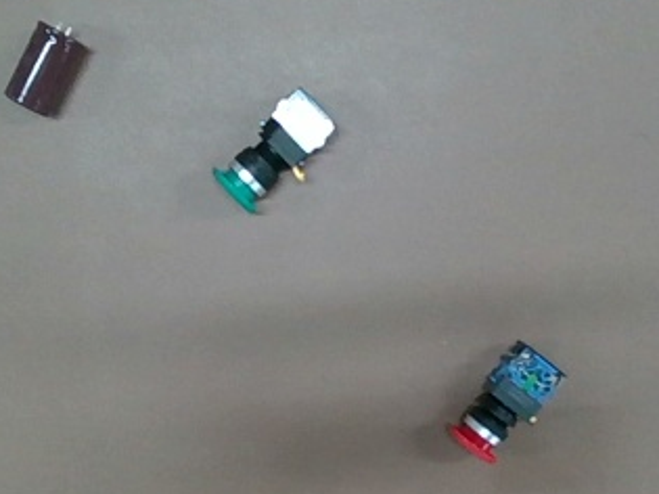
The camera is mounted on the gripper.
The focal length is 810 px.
Q: Tell me the actual length of the dark little cylinder located at <53, 61>. Report lengths in centimetres.
A: Around 5.2 cm long.
Q: Estimate how far from the lens the dark little cylinder located at <53, 61> is. Report lengths in centimetres.
A: That's 49.3 cm.
